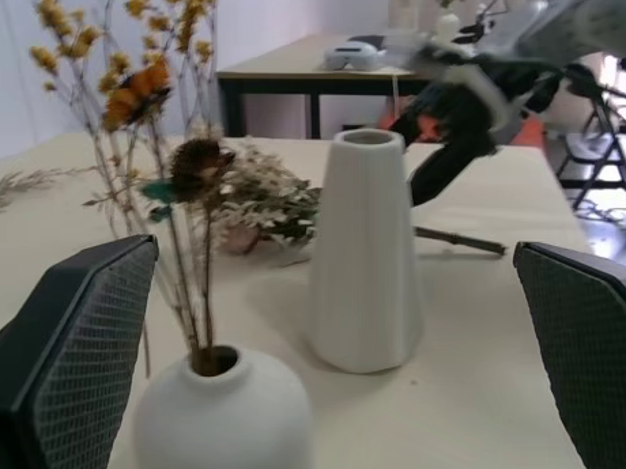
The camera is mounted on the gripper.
point <392, 55> depth value = 42 cm
lens-to-point <79, 341> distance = 7 cm
3D dist point <79, 341> to point <113, 120> = 17 cm
excess range of point <232, 435> relative to point <600, 345> = 11 cm
distance camera to point <485, 95> = 40 cm
